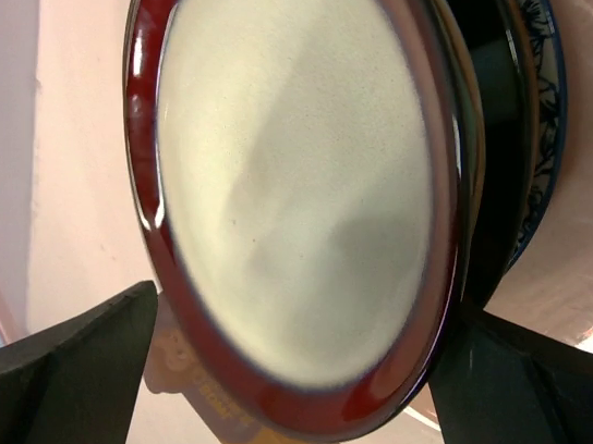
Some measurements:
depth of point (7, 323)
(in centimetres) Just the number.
22.3
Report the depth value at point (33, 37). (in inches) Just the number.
17.6
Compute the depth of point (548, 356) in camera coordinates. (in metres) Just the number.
0.082
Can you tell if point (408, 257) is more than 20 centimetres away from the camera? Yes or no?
No.
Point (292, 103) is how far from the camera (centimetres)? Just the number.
15.0
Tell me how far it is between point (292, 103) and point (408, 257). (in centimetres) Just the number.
6.7
